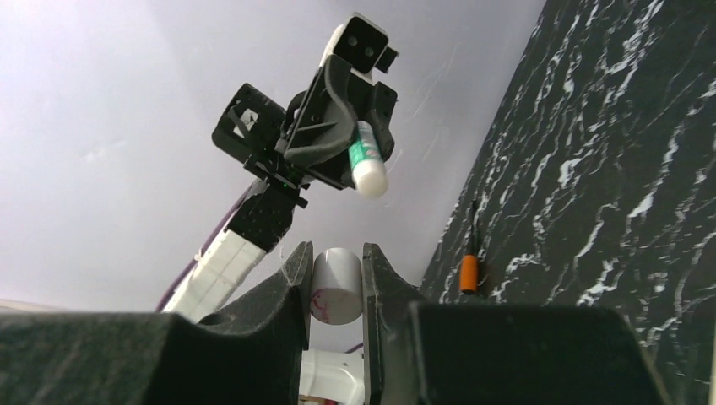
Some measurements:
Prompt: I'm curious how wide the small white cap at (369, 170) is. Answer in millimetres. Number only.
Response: 18

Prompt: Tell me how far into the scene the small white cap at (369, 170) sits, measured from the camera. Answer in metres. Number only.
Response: 0.201

